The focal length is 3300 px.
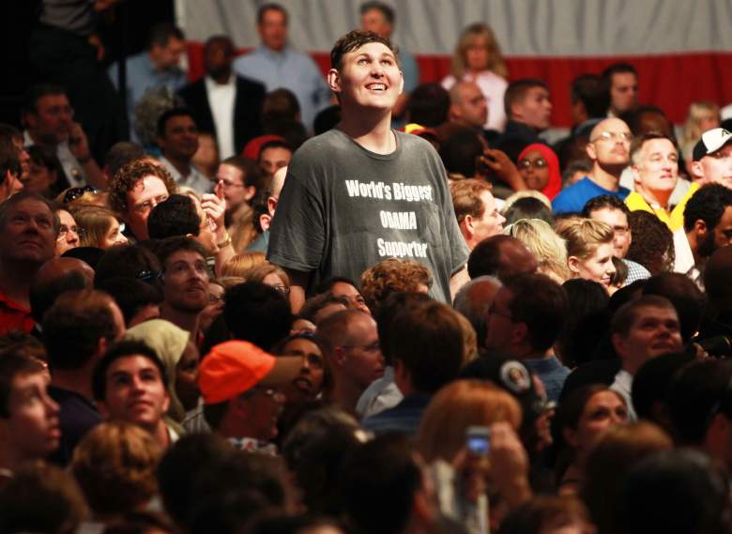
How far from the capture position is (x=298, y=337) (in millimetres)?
12315

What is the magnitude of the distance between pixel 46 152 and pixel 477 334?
23.6ft

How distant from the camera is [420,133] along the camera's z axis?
62.6 feet

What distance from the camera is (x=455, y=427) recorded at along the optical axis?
31.3ft

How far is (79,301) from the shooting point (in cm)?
1191

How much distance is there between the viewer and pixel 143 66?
25537 mm

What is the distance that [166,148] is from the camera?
21.3 metres

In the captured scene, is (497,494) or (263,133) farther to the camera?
(263,133)

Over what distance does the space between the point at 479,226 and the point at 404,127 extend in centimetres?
561

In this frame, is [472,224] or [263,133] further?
[263,133]

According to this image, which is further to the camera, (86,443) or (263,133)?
(263,133)

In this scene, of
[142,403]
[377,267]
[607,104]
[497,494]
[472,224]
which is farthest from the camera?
[607,104]

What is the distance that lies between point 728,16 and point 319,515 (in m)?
19.7

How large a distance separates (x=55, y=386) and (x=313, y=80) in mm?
14129

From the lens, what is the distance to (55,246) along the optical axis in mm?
14916

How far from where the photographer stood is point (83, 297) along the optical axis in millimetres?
11962

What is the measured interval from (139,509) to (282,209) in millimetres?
4667

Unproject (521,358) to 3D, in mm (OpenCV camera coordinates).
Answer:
(585, 343, 12430)

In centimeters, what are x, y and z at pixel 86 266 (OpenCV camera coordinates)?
(-117, 0, 1387)

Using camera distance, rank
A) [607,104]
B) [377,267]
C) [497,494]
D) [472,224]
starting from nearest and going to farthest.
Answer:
[497,494] → [377,267] → [472,224] → [607,104]

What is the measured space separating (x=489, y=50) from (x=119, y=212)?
933 cm

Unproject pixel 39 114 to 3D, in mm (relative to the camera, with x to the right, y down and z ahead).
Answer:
(-2039, -951, 20646)

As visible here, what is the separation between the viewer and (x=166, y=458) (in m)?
9.65
